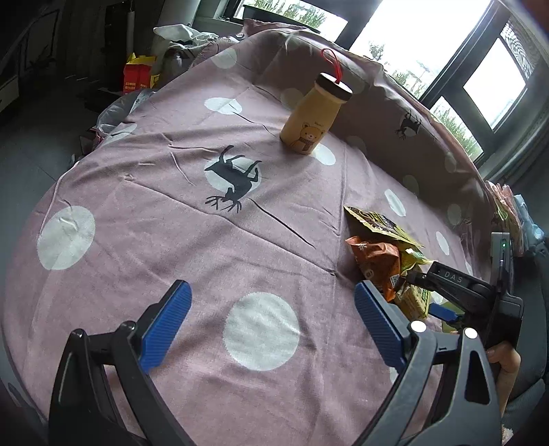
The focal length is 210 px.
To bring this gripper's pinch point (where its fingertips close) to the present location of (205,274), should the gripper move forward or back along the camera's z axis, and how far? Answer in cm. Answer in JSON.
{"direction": "forward", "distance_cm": 3.4}

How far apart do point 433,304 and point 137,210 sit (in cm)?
38.8

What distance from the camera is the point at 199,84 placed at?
32.6 cm

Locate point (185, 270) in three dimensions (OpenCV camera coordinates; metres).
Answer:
(-0.074, 0.038, 0.158)

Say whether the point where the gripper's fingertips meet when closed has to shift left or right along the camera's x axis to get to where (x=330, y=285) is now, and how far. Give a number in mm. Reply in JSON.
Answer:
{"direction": "right", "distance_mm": 60}

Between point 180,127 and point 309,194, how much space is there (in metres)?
0.200

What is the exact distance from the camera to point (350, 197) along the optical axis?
325mm

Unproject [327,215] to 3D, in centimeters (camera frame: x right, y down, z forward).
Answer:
(7.0, -1.2, 27.6)

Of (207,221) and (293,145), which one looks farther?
(293,145)

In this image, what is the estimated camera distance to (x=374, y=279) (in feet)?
0.721

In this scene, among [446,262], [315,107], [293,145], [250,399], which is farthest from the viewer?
[446,262]

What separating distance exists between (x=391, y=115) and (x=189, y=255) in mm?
563

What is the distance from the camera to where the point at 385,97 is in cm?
42.3

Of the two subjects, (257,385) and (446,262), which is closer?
(257,385)

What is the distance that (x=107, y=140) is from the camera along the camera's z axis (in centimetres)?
20.5

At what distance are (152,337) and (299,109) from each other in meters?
0.338

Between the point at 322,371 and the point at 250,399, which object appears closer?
the point at 250,399

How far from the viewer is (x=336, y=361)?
0.540 feet

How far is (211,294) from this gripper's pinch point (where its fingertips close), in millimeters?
62

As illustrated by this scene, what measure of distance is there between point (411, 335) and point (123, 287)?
18.3 cm

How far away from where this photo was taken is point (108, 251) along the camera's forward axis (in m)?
0.133

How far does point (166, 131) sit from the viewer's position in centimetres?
22.6

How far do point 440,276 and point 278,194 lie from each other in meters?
0.209

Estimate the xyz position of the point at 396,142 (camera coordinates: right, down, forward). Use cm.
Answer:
(32.9, -22.1, 47.2)

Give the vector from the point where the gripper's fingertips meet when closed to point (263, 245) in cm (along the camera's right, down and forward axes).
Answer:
(-1.2, -1.4, 7.7)

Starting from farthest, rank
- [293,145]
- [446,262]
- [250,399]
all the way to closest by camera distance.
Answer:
[446,262], [293,145], [250,399]

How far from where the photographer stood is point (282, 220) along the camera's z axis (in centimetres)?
23.7
